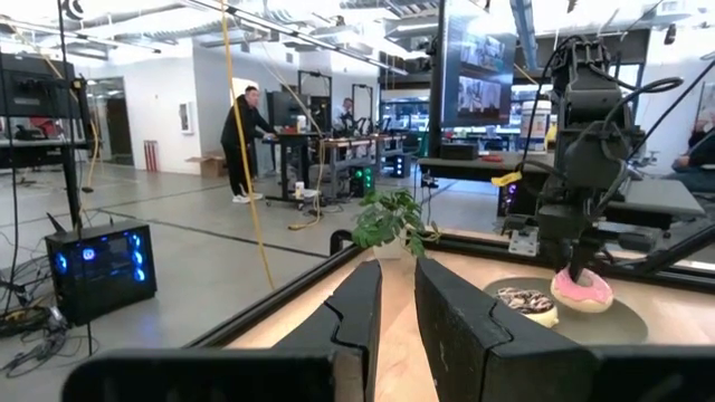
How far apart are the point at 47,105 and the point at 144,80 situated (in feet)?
13.628

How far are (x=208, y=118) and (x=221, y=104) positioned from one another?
34.4 cm

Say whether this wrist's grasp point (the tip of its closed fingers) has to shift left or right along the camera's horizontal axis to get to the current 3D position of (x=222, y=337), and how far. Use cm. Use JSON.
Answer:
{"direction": "left", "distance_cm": 17.8}

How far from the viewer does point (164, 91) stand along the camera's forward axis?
5759 millimetres

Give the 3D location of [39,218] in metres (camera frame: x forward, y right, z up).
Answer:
(3.485, -3.123, -0.132)

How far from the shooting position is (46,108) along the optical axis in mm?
2151

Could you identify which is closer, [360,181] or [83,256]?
[83,256]

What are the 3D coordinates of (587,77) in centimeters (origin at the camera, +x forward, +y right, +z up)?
(51.8, 32.8, 18.4)

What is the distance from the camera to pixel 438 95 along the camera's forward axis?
3.929 feet

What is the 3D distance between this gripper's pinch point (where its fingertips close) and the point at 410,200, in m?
0.633

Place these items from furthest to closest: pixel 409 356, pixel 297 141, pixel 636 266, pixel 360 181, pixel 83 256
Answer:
pixel 360 181 → pixel 297 141 → pixel 83 256 → pixel 636 266 → pixel 409 356

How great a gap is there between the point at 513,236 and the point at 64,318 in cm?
242.7

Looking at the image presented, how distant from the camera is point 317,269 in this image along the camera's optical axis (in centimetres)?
63.8

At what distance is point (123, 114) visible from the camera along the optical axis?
5840 mm

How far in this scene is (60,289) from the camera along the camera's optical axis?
6.683 feet

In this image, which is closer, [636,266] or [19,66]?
[636,266]

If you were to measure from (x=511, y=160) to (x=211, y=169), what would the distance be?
18.452 ft

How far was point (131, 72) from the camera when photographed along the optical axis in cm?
571.5

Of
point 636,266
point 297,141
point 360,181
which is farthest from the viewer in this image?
point 360,181

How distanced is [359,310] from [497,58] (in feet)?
5.547

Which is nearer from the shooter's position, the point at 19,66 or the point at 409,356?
the point at 409,356

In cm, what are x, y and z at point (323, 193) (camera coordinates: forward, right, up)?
(474.7, -48.2, 14.5)

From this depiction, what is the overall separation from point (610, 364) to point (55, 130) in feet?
10.527

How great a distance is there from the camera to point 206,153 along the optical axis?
19.466 ft

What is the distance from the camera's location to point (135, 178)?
5.628m

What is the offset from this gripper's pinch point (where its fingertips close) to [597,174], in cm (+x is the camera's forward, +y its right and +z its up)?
(30.9, 26.6, 5.4)

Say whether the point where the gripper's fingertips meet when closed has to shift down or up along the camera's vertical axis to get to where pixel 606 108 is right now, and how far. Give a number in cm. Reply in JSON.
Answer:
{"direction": "up", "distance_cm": 14.2}
